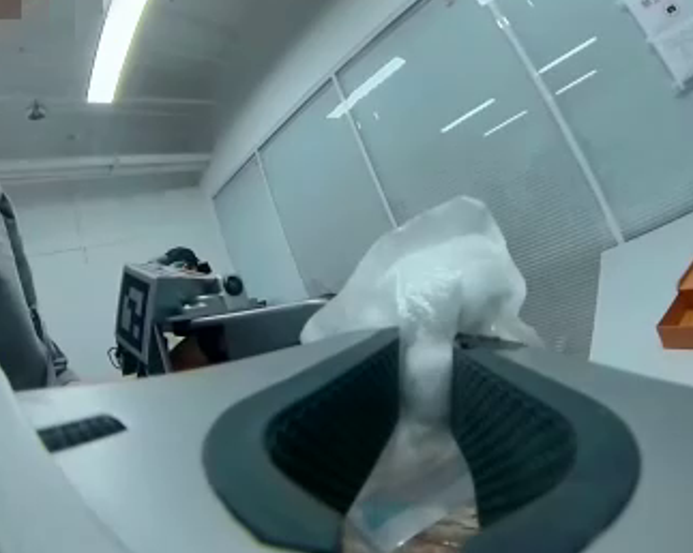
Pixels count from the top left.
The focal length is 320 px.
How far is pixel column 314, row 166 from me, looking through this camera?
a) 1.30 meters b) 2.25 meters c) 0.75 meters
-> b
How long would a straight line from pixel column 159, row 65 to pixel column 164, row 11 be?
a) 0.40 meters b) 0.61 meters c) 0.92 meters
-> b
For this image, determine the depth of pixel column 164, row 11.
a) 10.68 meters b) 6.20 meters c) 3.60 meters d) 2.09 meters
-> d
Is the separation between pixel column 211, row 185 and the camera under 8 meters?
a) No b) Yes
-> b
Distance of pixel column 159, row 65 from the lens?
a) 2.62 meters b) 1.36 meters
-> a
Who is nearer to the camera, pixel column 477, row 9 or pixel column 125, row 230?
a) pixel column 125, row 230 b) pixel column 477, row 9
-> b
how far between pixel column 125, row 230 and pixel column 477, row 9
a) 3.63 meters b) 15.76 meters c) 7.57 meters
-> a
